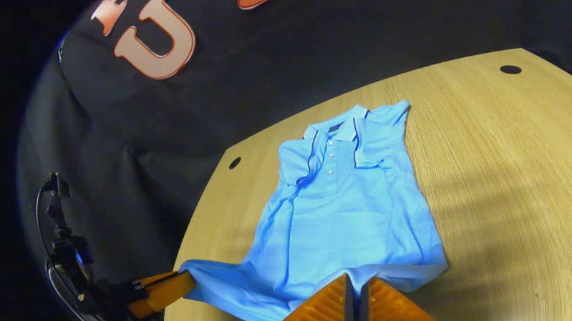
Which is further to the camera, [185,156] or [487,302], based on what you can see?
[185,156]

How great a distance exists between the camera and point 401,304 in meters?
0.08

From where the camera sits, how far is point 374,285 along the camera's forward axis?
0.11 meters

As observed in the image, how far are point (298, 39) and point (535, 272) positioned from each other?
645 millimetres

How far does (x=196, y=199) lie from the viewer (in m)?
0.88

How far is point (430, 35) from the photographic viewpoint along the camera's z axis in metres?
0.40

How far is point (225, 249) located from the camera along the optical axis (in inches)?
17.31

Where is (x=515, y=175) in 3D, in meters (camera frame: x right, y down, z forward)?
(0.278, 0.014, 0.175)

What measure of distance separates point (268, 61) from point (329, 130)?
269mm

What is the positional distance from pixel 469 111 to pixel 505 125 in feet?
0.26

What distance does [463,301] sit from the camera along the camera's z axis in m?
0.13

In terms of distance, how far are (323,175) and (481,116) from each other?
1.011 ft

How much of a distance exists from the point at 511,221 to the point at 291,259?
0.30 metres

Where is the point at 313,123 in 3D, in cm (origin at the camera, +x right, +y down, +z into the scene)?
(7.0, -11.3, 60.6)

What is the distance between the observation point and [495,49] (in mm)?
357

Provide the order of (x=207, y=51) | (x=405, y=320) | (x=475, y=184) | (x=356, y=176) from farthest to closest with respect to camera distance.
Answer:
(x=207, y=51) → (x=356, y=176) → (x=475, y=184) → (x=405, y=320)

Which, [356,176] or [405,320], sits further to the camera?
[356,176]

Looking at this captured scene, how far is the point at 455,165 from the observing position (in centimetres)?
25.1

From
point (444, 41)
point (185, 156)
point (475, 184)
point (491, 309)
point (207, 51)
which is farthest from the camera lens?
point (185, 156)

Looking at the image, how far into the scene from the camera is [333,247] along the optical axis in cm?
28.0

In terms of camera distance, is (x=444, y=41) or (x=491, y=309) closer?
(x=491, y=309)

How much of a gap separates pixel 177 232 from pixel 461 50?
1246 millimetres

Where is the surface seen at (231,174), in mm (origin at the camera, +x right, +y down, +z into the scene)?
(-170, 44, 696)
